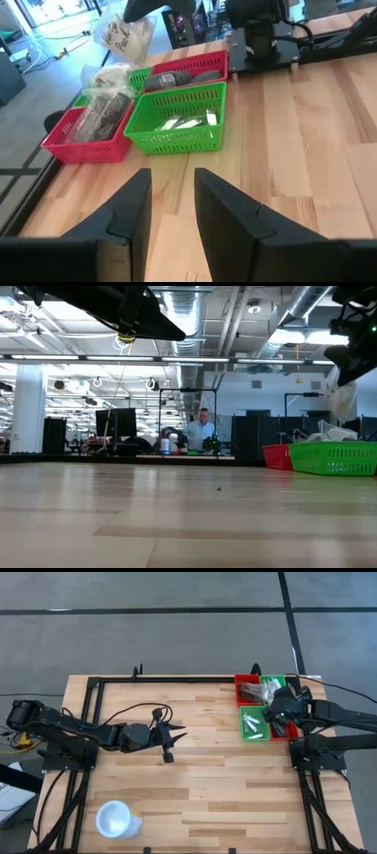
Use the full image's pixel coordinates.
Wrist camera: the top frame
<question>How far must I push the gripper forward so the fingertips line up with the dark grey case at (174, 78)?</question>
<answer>16.8in</answer>
